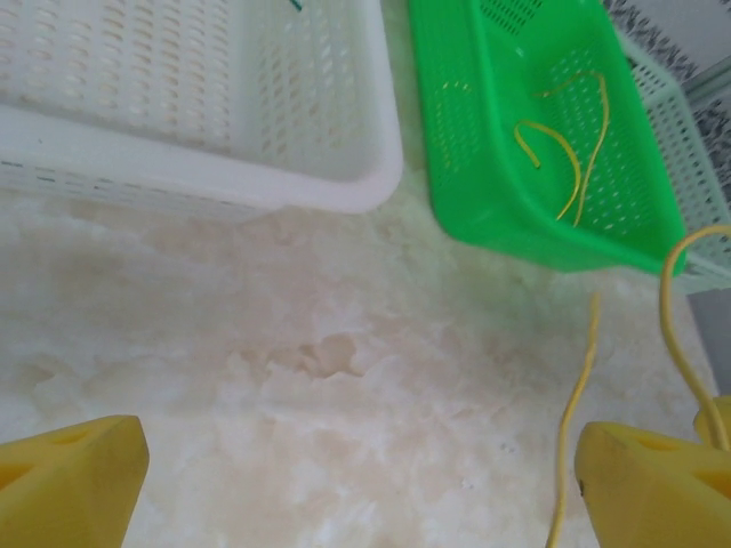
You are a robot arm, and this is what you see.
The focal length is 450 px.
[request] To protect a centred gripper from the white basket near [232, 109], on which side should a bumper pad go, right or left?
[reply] left
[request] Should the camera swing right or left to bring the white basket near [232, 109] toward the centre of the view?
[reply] left
